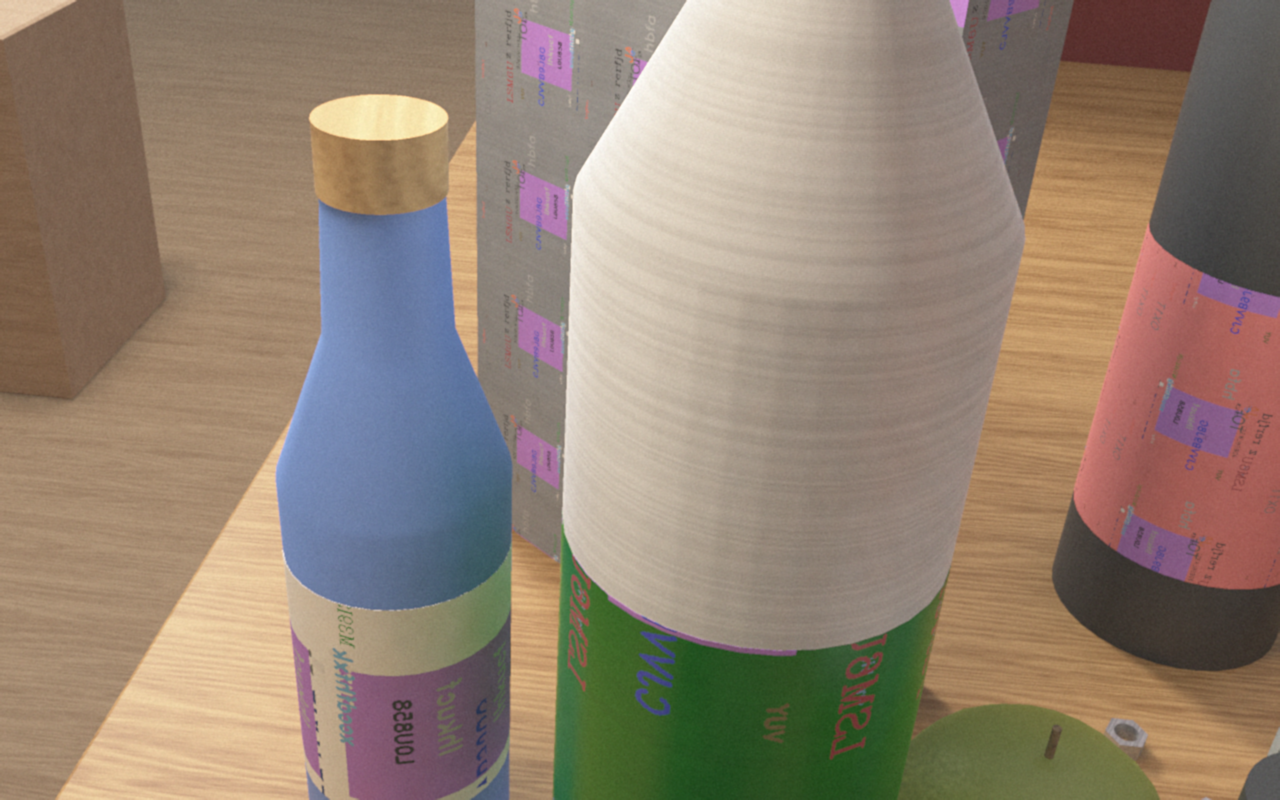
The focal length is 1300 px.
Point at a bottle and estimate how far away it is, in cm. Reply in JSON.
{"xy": [395, 486], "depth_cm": 30.7}
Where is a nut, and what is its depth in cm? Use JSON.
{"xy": [1127, 733], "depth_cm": 45.7}
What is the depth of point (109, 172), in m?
2.051
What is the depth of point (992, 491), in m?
0.587
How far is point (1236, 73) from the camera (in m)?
0.402
